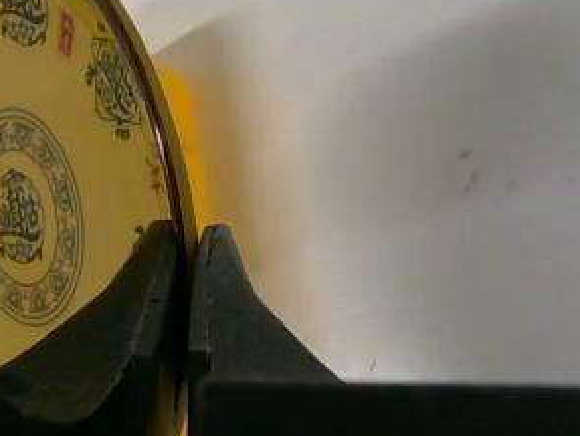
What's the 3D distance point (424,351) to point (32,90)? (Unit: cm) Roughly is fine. 18 cm
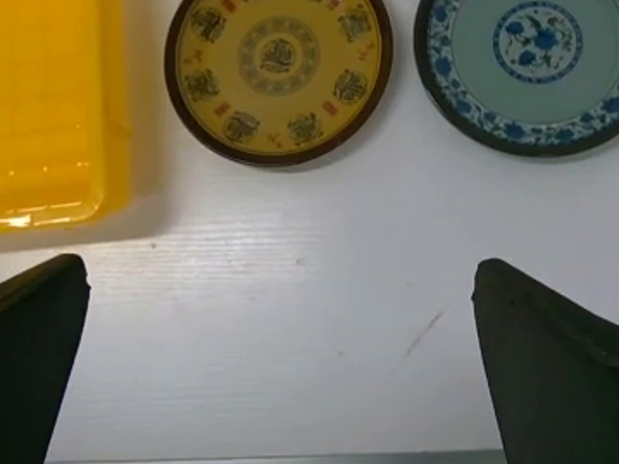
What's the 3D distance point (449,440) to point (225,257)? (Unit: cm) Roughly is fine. 18 cm
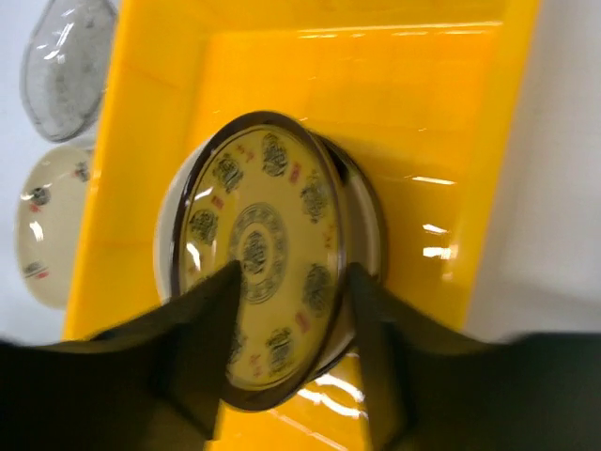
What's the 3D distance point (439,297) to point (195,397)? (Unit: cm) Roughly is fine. 15 cm
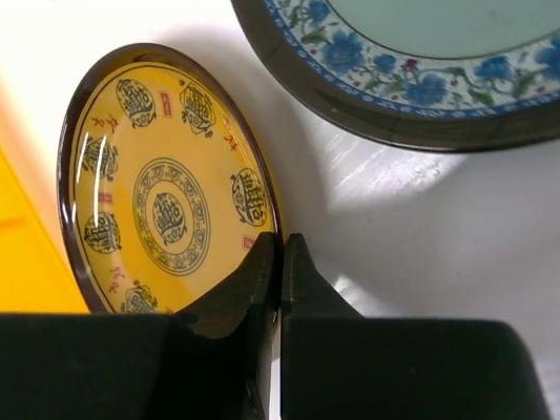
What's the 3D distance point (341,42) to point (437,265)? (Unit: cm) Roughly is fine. 7 cm
